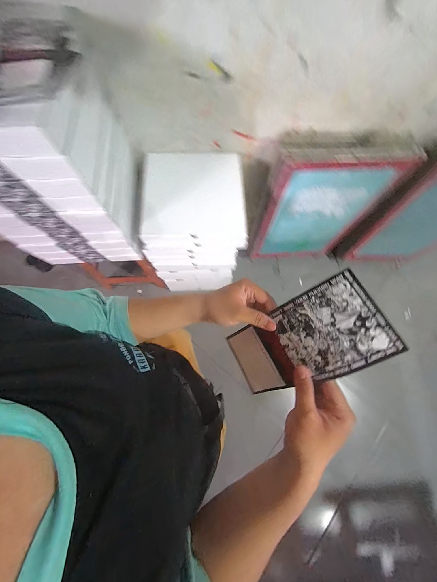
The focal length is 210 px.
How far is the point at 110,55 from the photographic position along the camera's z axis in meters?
0.537

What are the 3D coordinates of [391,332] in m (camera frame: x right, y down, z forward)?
(0.173, 0.042, 0.212)

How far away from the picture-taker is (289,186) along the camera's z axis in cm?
80.2

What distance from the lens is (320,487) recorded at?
4.246 feet

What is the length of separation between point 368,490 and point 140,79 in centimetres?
207.8

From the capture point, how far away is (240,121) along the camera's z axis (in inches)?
28.00

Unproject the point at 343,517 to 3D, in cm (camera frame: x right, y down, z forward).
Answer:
(69.0, 125.3, 117.4)

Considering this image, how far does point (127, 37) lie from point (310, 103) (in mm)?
555

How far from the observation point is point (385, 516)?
1092 mm

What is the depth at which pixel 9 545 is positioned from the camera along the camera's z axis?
0.351 feet

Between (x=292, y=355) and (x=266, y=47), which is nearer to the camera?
(x=292, y=355)

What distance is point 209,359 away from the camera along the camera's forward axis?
122.6 centimetres

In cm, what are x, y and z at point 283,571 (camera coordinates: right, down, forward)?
(32.1, 139.2, 105.0)

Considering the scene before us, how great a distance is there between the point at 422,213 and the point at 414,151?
0.533 metres

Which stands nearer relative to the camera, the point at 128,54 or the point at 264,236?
the point at 128,54

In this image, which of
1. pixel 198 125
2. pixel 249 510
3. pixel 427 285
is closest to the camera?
pixel 249 510

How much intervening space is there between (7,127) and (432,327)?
7.423ft

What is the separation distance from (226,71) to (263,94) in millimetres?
133

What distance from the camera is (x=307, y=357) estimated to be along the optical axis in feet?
0.825

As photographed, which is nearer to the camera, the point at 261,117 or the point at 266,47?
the point at 266,47

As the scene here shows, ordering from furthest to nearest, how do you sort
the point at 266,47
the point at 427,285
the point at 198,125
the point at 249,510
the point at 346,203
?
1. the point at 427,285
2. the point at 346,203
3. the point at 198,125
4. the point at 266,47
5. the point at 249,510

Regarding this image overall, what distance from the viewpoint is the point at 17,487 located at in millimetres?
120

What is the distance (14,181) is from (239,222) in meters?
0.814
